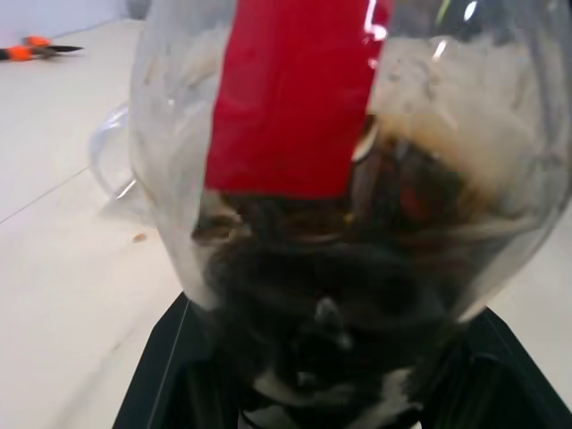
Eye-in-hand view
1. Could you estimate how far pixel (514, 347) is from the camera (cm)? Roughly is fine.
roughly 7 cm
